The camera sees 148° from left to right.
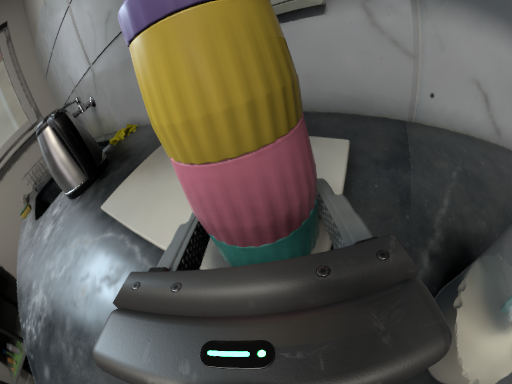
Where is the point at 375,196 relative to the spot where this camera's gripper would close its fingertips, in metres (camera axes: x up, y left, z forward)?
(0.003, -0.109, 0.011)

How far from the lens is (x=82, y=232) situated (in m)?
0.23

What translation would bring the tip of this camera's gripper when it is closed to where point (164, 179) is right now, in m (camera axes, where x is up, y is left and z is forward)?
(0.025, 0.130, 0.101)

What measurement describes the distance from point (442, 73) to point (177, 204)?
0.41m

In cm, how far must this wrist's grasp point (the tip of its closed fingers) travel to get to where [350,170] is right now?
11.0

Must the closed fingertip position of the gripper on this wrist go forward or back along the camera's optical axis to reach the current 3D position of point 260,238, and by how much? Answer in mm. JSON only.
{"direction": "back", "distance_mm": 55}

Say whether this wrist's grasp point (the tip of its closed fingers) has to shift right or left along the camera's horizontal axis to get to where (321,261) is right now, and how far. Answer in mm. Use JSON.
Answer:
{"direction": "right", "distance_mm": 17}

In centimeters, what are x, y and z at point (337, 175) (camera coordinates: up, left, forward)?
(1.6, -8.0, 18.3)

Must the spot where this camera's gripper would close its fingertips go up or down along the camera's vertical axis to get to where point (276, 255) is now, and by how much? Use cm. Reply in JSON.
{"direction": "down", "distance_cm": 2.9}

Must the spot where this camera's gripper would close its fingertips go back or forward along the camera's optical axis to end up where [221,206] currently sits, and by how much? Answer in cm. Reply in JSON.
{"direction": "back", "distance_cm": 6.9}

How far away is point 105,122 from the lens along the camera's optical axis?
662mm

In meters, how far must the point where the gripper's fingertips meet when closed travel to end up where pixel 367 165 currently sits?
0.13

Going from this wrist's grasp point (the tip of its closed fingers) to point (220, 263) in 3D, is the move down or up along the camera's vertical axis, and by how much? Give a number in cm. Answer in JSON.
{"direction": "down", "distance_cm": 4.8}

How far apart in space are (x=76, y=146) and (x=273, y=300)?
16.62 inches

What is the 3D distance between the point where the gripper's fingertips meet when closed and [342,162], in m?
0.10

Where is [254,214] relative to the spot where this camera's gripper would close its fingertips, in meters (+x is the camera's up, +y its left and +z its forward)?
(-0.002, 0.005, -0.067)

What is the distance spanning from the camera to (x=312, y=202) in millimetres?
106

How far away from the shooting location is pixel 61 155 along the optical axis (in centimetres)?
27.4

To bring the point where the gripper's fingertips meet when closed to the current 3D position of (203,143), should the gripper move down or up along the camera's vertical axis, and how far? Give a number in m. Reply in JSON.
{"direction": "up", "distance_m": 0.024}

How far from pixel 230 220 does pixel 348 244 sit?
0.05 metres
